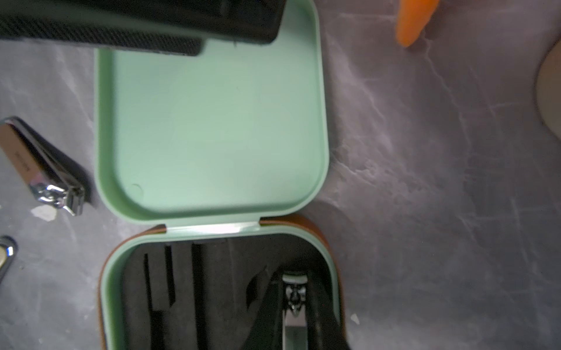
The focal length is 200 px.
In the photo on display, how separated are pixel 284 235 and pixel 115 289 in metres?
0.085

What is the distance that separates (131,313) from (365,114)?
0.488ft

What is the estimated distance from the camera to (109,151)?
0.099 m

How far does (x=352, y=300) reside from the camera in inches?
4.18

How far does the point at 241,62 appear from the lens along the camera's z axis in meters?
0.098

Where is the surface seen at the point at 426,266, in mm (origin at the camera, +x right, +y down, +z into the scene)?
(76, 47, 105)

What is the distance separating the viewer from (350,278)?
106 millimetres

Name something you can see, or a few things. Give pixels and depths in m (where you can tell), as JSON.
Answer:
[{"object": "small clipper", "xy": [294, 330]}, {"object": "black insert", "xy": [213, 288], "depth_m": 0.096}, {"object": "loose clipper", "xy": [45, 169]}]

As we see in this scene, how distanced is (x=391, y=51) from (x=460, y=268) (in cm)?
11.3

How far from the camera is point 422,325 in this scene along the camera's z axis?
0.106m

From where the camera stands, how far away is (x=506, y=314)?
0.106 metres

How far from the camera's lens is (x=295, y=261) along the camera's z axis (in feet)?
0.314

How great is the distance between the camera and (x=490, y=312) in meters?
0.106

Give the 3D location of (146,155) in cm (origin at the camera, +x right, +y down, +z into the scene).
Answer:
(-7.0, -0.8, 10.0)

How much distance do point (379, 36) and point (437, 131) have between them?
0.178 ft
